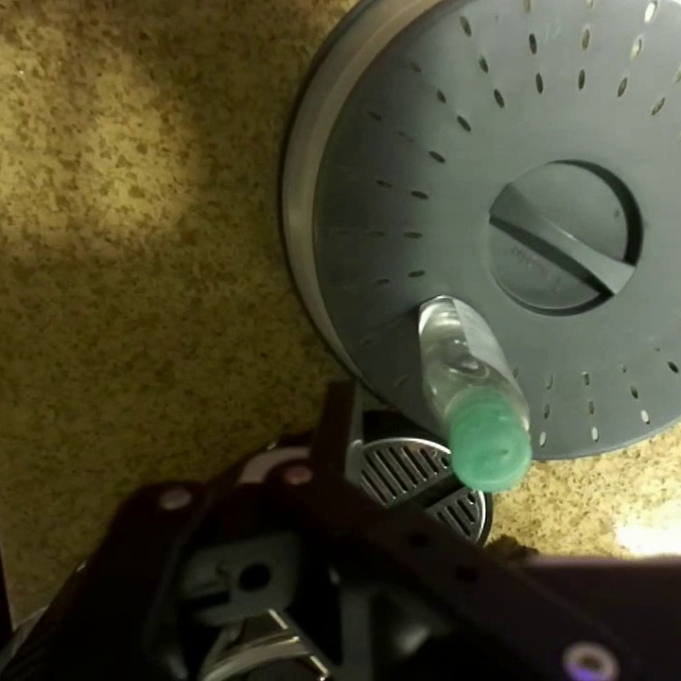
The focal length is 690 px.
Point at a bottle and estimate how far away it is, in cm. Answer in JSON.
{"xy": [470, 378], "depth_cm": 21.7}
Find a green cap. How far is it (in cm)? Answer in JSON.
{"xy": [489, 441], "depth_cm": 19.4}
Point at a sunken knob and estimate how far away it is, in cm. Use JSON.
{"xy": [555, 250], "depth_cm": 29.1}
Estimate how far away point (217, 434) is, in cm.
40.1
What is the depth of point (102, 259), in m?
0.37
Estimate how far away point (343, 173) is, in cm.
27.9
